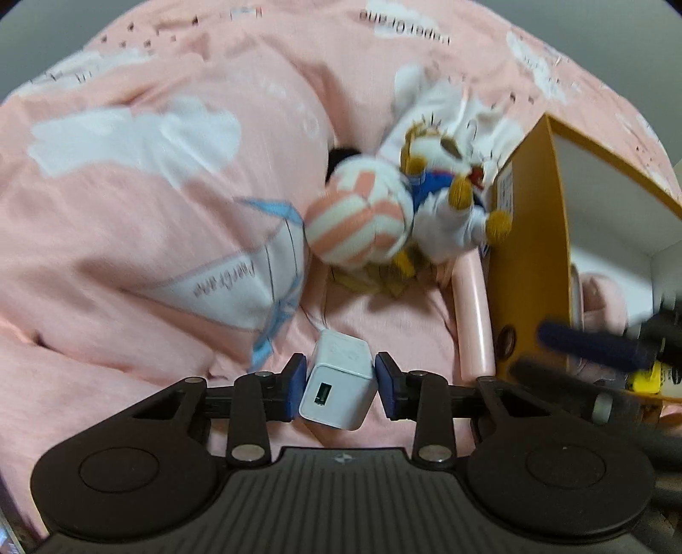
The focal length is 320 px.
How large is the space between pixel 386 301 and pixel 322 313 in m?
0.053

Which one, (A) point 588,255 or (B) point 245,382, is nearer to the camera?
(B) point 245,382

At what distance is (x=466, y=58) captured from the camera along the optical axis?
42.6 cm

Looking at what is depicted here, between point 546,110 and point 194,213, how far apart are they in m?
0.665

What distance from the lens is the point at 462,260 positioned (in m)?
0.261

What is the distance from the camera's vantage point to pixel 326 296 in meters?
0.248

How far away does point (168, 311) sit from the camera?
0.394ft

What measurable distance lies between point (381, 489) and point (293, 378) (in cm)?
6.4

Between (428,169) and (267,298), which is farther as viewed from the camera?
(428,169)

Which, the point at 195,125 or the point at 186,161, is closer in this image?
the point at 186,161

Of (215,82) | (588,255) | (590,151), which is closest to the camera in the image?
(215,82)

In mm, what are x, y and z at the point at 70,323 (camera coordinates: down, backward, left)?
(14, -80, 94)

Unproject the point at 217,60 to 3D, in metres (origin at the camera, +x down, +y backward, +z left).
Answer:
(-0.207, -0.225, 0.113)

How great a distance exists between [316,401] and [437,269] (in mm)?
174

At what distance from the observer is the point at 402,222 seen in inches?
8.03

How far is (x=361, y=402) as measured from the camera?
0.130 m

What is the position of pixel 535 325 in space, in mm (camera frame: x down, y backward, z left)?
(28, -188, -134)

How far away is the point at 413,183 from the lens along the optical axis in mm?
216

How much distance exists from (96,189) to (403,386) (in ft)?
0.477

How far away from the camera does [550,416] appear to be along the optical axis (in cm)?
6.3

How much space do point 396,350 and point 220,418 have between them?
0.171 metres

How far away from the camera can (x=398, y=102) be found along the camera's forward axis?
0.895 ft

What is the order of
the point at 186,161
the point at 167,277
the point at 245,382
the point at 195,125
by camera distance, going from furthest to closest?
the point at 195,125 → the point at 186,161 → the point at 167,277 → the point at 245,382
